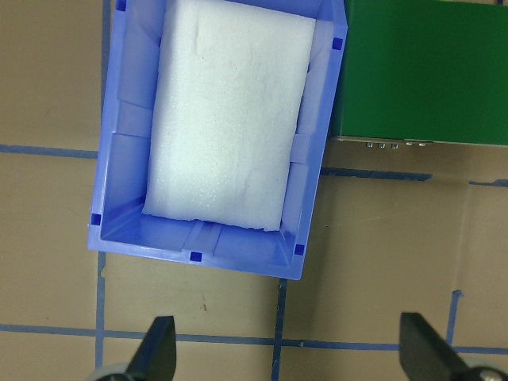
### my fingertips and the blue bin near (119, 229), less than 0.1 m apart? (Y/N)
N

